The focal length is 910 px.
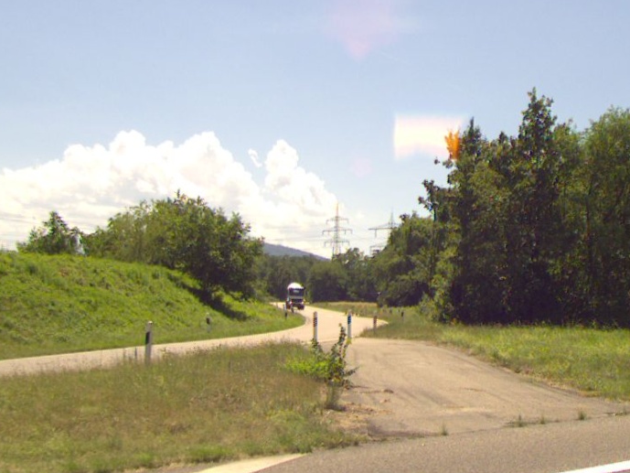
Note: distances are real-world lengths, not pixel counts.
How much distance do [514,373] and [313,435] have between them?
1023 centimetres

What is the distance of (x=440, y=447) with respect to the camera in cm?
1012

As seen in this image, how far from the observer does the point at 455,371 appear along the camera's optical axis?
19.7m

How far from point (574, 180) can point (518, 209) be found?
11.0 ft

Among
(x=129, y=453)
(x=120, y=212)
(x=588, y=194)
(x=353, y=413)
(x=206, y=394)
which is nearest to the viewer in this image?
(x=129, y=453)

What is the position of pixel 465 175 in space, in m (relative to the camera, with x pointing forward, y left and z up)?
(41.45, -6.91, 2.64)

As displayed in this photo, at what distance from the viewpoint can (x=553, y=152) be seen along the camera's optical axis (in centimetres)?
4288

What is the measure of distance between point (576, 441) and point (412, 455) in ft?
7.96

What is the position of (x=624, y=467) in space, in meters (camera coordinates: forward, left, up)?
(8.71, -3.07, -2.20)

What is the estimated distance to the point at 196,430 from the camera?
38.8 ft

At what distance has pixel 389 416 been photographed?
1284 cm

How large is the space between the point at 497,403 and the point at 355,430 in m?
4.66

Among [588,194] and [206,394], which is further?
[588,194]

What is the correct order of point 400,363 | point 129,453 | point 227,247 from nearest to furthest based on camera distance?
point 129,453 → point 400,363 → point 227,247

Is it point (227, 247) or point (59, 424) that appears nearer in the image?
point (59, 424)

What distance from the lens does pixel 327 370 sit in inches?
678

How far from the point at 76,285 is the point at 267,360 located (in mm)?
23402

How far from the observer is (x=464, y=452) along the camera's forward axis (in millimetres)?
9736

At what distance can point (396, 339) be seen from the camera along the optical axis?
30029 mm

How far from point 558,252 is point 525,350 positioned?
21475mm

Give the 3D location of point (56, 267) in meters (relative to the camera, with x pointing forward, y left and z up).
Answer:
(40.88, 11.41, -1.39)

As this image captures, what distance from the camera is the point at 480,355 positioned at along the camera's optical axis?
2343 cm

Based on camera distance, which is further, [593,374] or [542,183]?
[542,183]
